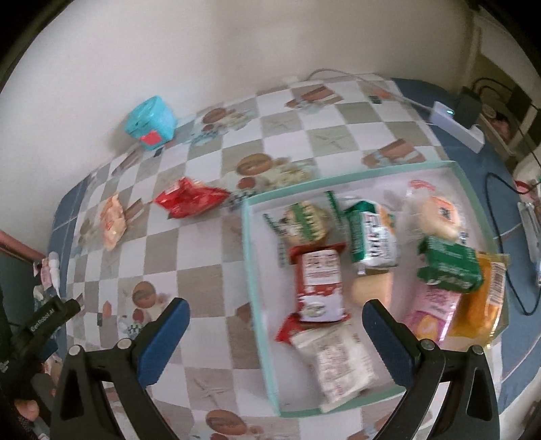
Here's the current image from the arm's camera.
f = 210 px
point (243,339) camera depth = 20.4 cm
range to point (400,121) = 26.0 cm
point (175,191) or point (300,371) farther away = point (175,191)
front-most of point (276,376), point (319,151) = point (276,376)
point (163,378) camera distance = 20.1 cm
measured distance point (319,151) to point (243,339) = 25.7 cm
